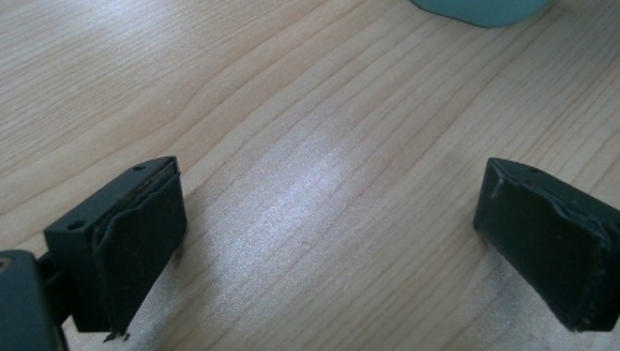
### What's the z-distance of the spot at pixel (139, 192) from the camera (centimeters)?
Estimated at 6.7 cm.

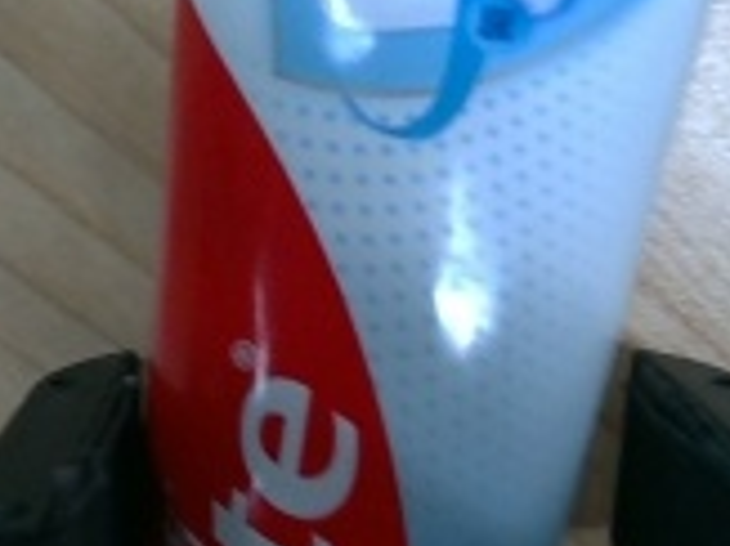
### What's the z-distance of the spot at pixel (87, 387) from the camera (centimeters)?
Estimated at 8.2 cm.

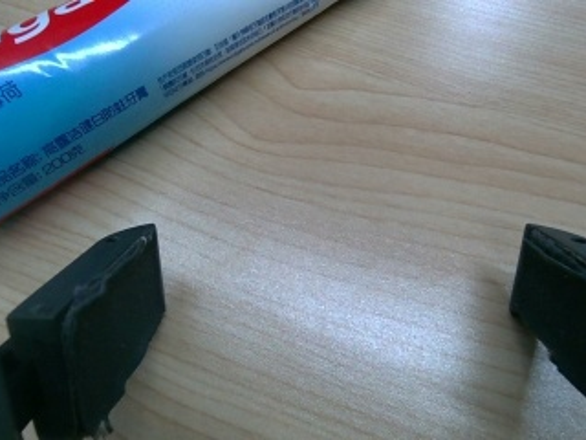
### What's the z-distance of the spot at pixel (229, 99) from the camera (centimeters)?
Estimated at 13.4 cm.

